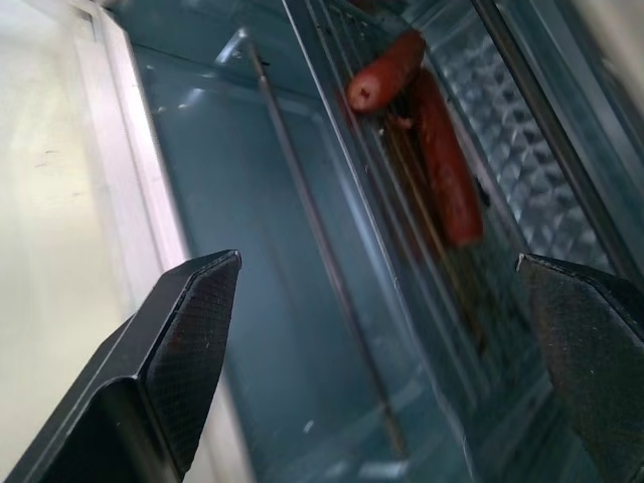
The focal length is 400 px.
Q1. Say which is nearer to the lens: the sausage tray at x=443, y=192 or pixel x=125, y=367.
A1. pixel x=125, y=367

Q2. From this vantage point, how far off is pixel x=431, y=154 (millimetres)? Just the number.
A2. 223

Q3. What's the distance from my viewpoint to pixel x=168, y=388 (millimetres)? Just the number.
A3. 63

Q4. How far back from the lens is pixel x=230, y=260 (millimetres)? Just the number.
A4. 94

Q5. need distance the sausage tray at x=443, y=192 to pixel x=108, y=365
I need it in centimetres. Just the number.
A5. 19.2

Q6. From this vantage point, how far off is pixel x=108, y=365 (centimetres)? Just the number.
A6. 6.0

